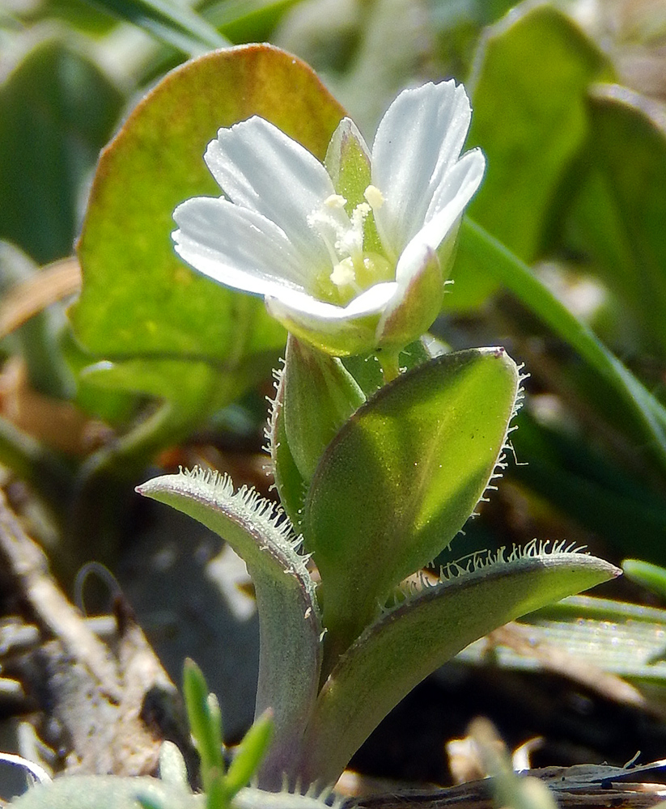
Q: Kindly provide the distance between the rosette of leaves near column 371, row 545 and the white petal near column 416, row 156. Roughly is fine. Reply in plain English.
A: The real-world distance between the rosette of leaves near column 371, row 545 and the white petal near column 416, row 156 is approximately 1 cm.
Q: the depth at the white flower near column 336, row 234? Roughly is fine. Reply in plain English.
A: The white flower near column 336, row 234 lies at roughly 4 cm from the camera.
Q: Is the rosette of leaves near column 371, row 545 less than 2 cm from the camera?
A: No.
